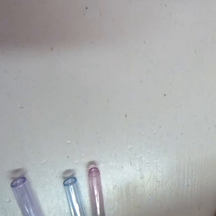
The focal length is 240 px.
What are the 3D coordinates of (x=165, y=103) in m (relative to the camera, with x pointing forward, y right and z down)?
(0.193, 0.049, -0.003)

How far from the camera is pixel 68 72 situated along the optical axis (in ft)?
0.57

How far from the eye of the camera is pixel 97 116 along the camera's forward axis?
184 millimetres

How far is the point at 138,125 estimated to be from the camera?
19.2cm

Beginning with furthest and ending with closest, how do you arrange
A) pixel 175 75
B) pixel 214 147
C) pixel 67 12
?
1. pixel 214 147
2. pixel 175 75
3. pixel 67 12

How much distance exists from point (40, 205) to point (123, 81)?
0.10 m

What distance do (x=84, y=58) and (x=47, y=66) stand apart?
0.079 feet

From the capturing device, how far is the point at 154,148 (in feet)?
0.66

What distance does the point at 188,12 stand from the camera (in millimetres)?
181

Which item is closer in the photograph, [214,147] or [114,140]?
[114,140]

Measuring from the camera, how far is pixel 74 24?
16.7 centimetres

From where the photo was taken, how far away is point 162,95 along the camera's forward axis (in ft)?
0.63

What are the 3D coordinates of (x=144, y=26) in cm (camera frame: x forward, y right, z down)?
(17.7, 2.8, -5.7)

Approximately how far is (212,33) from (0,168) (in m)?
0.18

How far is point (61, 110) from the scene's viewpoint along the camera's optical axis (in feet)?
0.58

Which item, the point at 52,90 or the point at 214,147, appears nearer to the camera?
the point at 52,90

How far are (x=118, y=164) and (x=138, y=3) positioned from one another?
4.60 inches
